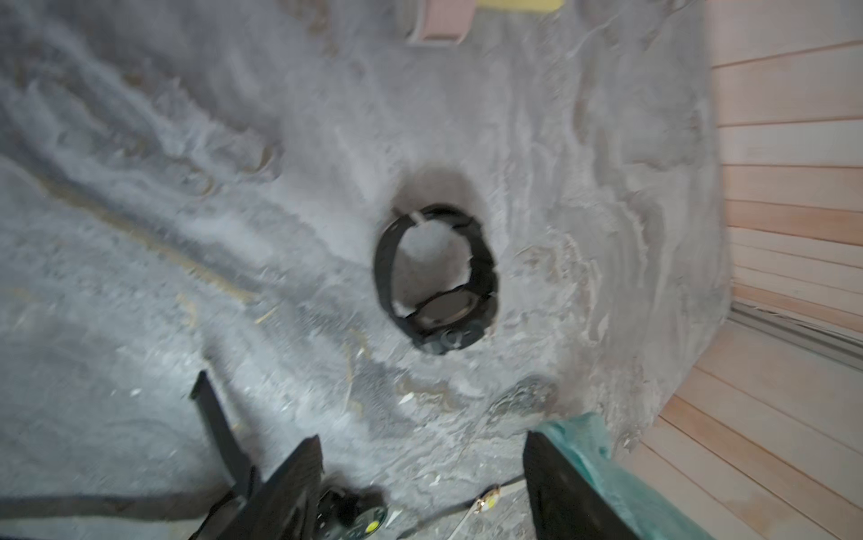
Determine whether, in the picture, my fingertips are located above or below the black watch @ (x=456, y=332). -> below
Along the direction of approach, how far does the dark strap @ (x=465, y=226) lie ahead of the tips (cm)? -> 10.2 centimeters
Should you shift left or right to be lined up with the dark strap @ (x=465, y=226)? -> right
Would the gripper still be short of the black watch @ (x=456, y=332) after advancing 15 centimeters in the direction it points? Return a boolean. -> false
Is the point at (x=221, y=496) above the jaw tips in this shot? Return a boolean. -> false
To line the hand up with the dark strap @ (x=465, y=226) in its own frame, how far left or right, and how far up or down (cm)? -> right: 2.4 centimeters / up: 3.4 centimeters
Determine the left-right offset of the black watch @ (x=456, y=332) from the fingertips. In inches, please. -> right: 0.7 inches
